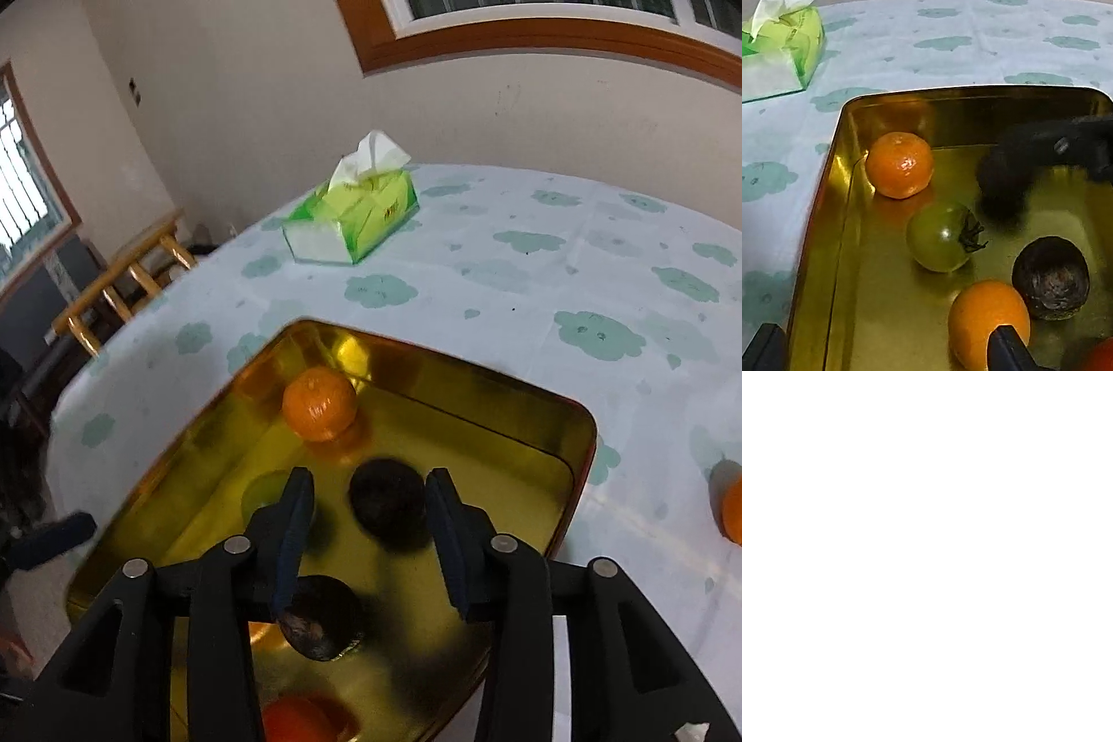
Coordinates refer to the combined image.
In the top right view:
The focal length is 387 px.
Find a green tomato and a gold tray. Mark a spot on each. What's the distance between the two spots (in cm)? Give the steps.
Green tomato: pixel (939, 238), depth ≈ 18.2 cm
Gold tray: pixel (821, 307), depth ≈ 17.2 cm
Difference in the image plane ≈ 6.3 cm
Depth difference = 18.2 − 17.2 = 1.0 cm
Total distance = √(difference in the image plane² + depth difference²) = √(6.3² + 1.0²) = 6.4 cm
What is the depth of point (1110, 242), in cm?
19.6
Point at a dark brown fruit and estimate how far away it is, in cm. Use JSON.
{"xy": [1050, 279], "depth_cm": 16.2}
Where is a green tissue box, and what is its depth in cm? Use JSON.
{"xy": [771, 64], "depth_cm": 34.1}
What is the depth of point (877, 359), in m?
0.17
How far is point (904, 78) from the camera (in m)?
0.35
